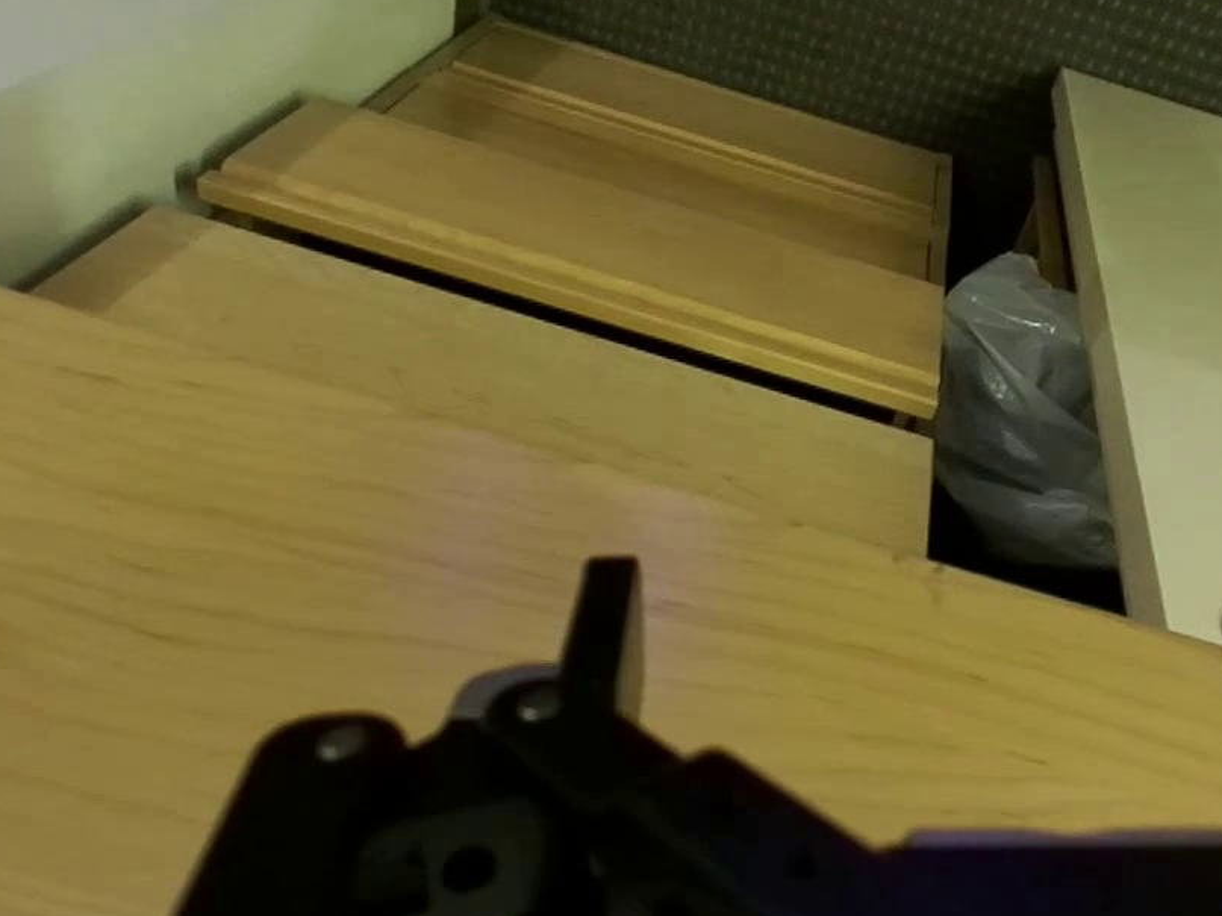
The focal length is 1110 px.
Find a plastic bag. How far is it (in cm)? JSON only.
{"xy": [1019, 459], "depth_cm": 104.5}
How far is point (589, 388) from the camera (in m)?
0.780
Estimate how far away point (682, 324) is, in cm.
87.7
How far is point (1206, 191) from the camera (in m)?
1.159
